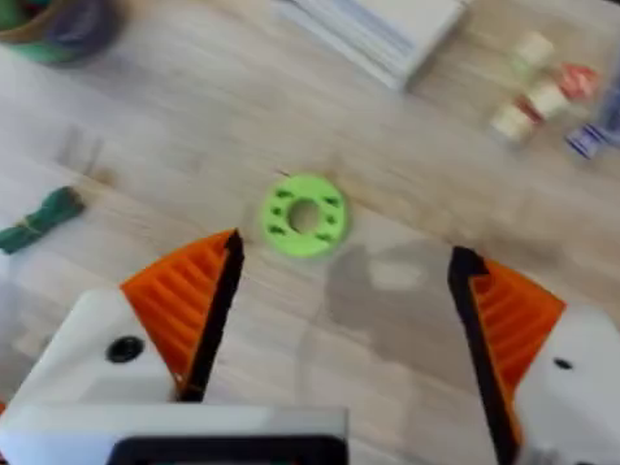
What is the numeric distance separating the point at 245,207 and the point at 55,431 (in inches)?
16.06

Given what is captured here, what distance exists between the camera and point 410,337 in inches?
19.45

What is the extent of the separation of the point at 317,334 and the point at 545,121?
332 mm

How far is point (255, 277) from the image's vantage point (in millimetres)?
517

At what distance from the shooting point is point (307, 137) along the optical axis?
20.48 inches

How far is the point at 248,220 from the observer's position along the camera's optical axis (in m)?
0.522

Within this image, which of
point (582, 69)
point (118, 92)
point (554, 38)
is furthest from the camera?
point (118, 92)

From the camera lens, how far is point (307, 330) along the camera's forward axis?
50.7 centimetres

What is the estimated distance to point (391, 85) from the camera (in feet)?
1.655

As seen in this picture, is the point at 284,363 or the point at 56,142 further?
the point at 56,142

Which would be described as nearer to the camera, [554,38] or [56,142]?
[554,38]

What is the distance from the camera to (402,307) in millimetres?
497

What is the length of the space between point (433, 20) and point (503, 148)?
151 mm

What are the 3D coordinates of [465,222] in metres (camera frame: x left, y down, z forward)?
(-0.165, -0.010, 0.494)

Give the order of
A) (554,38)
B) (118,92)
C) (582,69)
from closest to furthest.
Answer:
(582,69) → (554,38) → (118,92)

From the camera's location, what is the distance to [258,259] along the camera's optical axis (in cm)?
51.8

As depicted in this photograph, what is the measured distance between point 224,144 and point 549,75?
36.0 cm

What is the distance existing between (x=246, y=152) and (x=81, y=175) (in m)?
0.188

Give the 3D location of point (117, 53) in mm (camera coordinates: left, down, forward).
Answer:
(218, -204, 552)

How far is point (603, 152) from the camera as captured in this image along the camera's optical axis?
1.581 feet

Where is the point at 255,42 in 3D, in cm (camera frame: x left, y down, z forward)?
(6.1, -21.4, 53.4)

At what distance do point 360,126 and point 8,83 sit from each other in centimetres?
40.7
